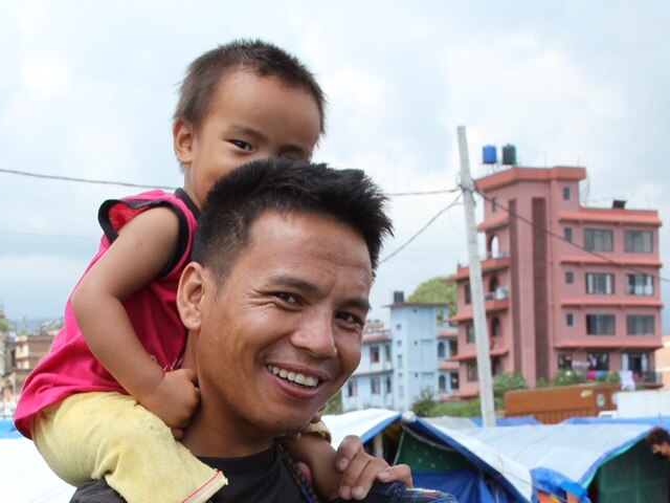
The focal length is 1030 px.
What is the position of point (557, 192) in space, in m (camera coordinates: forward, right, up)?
(54.45, 11.70, 3.11)

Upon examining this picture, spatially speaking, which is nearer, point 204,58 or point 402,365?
point 204,58

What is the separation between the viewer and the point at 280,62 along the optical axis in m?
2.21

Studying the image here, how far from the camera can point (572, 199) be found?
55.1m

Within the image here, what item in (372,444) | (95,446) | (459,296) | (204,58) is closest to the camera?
(95,446)

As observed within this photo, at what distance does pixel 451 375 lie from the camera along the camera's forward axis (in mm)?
67650

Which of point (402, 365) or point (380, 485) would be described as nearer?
point (380, 485)

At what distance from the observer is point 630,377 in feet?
171

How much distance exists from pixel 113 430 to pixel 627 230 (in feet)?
187

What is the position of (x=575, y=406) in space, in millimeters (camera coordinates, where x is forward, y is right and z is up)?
(28016, 6496, -4179)

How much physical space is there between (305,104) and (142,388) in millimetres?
691

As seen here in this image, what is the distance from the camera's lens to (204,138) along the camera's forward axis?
220 cm

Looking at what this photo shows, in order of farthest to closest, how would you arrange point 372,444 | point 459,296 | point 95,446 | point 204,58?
point 459,296, point 372,444, point 204,58, point 95,446

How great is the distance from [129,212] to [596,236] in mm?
55415

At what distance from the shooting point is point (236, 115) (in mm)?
2144

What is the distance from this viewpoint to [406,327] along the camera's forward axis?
67.0 m

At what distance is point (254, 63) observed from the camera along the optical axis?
7.19 feet

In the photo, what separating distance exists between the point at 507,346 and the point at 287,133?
54328 mm

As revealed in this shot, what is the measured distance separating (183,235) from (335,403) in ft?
178

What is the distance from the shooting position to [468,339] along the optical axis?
57.5 meters

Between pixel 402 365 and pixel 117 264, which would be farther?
pixel 402 365

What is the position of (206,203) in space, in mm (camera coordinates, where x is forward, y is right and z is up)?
(2070, -260, 97)

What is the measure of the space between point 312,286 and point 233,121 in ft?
1.52
